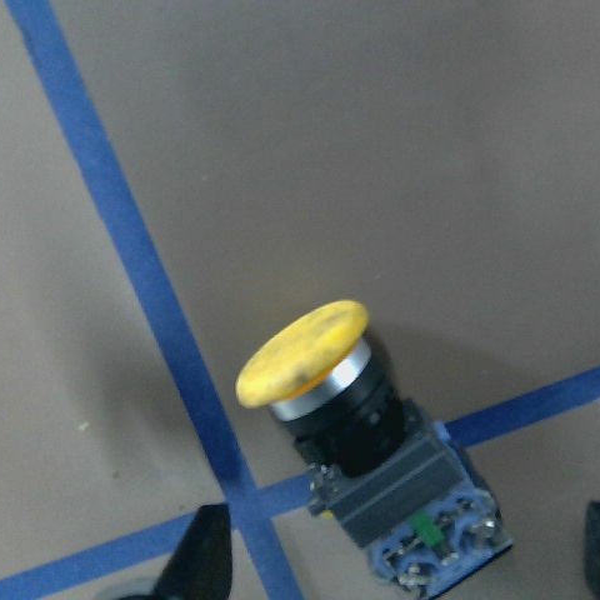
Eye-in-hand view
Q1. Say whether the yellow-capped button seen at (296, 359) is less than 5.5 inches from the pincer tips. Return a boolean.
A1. true

